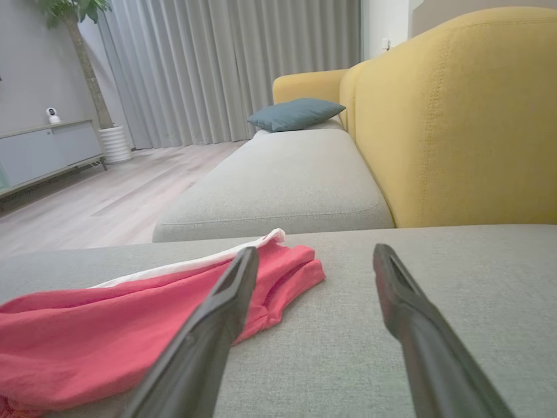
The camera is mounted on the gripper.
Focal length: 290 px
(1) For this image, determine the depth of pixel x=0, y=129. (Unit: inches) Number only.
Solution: 96.2
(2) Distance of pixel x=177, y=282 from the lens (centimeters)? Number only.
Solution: 29.2
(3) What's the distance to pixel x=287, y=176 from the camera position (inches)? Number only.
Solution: 30.2
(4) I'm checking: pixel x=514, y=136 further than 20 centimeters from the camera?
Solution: Yes.
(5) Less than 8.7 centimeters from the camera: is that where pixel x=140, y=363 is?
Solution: No.
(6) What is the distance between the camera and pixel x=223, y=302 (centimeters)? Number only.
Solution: 8.1
